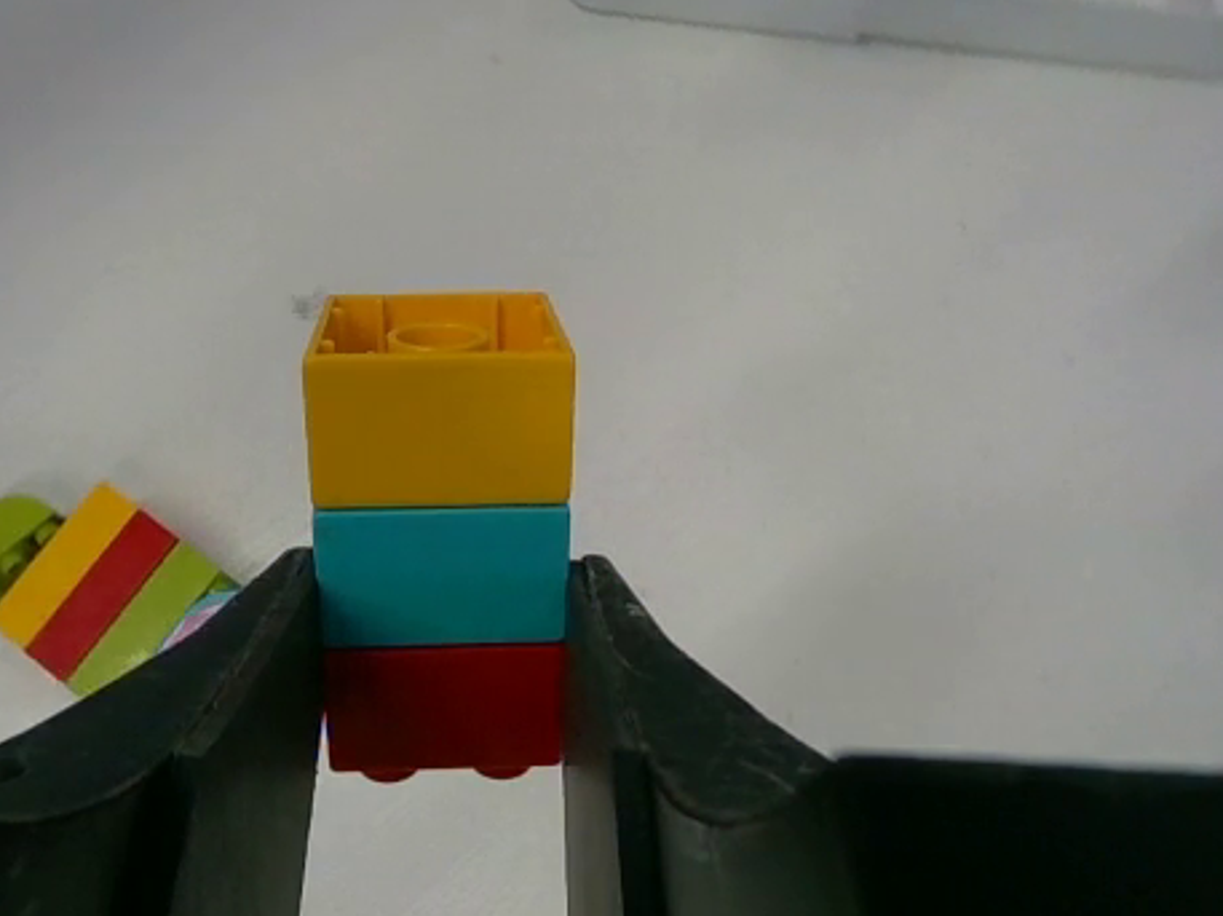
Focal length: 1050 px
**Question:** To drag a cursor across this photo from the yellow brick located at (89, 531) to the teal brick located at (410, 577), which way would you move the mouse, left or right?
**Answer:** right

**Question:** If this scene were split into depth-ordered layers for compositing, would the layer for the yellow brick located at (89, 531) sit below the layer for the teal brick located at (410, 577)?
**Answer:** yes

**Question:** Packing a shelf left to right in the order shown in the photo, does the teal brick located at (410, 577) go in before or after the yellow brick located at (89, 531)?
**Answer:** after

